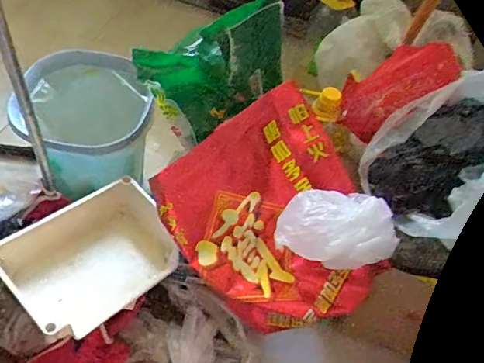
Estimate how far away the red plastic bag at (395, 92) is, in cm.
94.1
